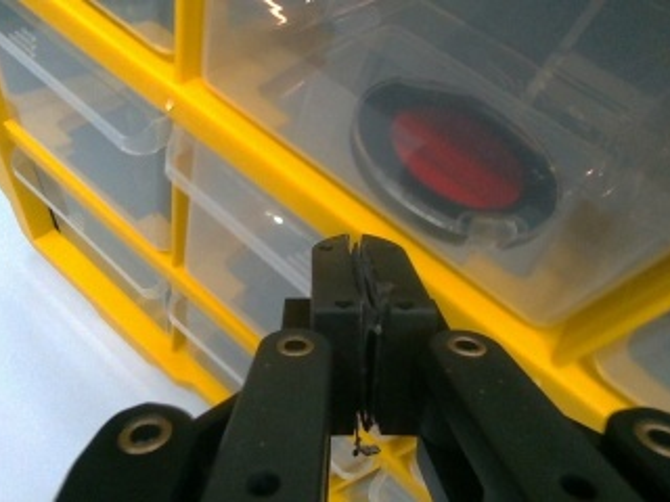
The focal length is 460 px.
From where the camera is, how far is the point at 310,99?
0.366ft

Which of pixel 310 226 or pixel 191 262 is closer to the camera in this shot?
pixel 310 226

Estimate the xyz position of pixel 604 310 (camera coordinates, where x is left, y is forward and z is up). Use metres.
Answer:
(-0.056, 0.098, -0.012)

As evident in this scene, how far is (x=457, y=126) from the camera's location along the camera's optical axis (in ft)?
0.318

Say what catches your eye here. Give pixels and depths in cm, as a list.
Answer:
- yellow divider (231, 120): 12.4 cm
- black-rimmed red disc (457, 157): 10.0 cm

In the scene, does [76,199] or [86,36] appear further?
[76,199]

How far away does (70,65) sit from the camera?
0.470 ft

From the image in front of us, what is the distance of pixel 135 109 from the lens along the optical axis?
0.455ft

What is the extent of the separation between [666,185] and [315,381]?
0.070 m

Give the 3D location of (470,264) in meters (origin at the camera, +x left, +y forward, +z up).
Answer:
(-0.032, 0.110, -0.003)

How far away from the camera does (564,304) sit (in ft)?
0.336

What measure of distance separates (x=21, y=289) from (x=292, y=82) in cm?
27.4

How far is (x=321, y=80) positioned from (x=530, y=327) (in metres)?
0.076

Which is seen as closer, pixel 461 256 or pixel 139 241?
pixel 461 256

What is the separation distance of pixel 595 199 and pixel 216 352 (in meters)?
0.167

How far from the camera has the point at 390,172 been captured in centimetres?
11.0

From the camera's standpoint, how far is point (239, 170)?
0.128 m

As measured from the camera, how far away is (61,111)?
0.183 m
